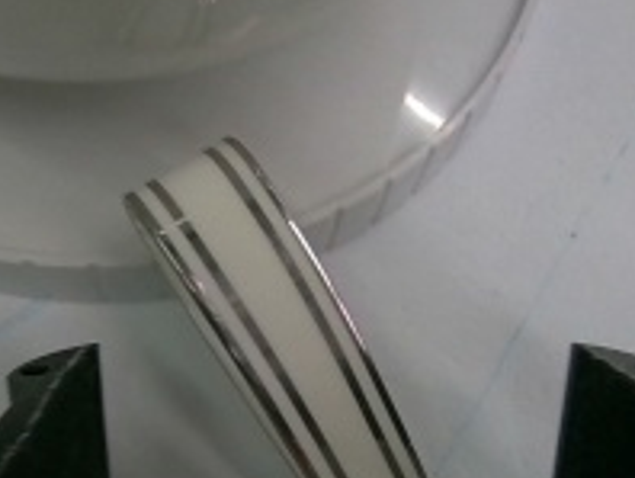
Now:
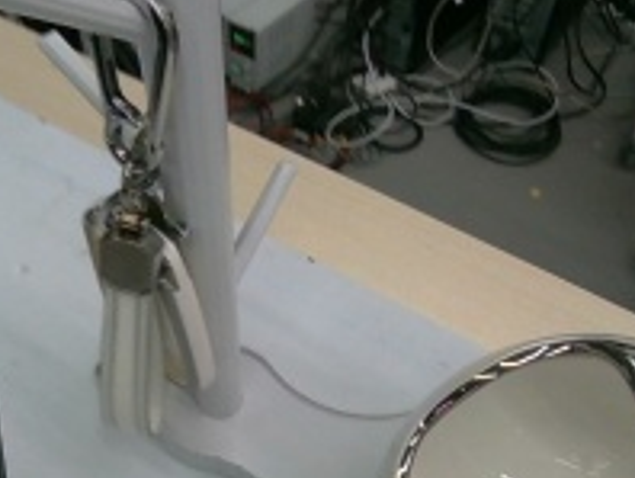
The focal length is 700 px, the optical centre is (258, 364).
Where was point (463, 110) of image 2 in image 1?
out of view
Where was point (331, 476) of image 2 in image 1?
out of view
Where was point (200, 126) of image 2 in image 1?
out of view
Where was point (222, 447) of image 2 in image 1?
out of view
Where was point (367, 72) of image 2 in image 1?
out of view
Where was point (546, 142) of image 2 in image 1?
out of view
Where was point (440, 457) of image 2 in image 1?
out of view
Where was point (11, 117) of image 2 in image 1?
out of view
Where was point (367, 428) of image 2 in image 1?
out of view
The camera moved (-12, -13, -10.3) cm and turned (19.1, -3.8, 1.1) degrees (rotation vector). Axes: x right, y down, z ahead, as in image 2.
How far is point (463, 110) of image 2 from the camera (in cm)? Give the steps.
Same point in image 1: out of view, so can't triangulate
Depth by eye ≈ 142.3 cm
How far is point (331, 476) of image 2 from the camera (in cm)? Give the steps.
Same point in image 1: out of view, so can't triangulate
Depth by eye ≈ 28.2 cm
